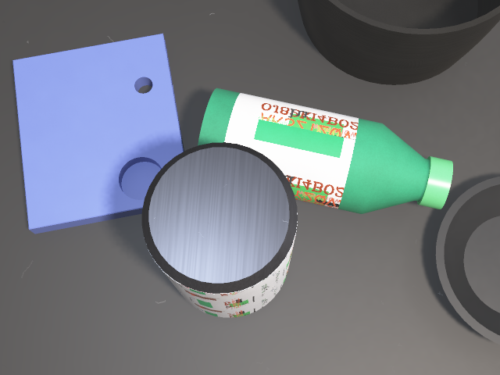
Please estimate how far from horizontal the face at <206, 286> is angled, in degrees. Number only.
44
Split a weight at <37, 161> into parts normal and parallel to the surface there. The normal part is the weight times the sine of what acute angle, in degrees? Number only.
90
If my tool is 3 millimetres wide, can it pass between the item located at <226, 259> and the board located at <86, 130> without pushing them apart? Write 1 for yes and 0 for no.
1
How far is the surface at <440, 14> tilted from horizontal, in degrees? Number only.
0
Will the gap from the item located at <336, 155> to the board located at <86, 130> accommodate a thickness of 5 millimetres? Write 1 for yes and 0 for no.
1
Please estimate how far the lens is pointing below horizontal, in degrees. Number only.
73
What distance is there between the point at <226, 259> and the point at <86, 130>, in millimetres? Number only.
173
